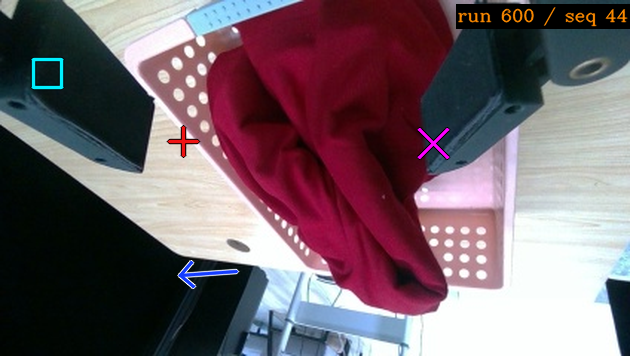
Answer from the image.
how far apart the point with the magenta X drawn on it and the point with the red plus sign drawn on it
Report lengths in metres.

0.373 metres

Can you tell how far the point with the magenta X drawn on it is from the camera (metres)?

0.088 metres

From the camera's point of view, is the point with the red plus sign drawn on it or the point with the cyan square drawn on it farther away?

the point with the red plus sign drawn on it

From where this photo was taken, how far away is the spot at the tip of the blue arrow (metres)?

1.687 metres

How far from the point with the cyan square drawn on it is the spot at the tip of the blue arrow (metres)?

1.830 metres

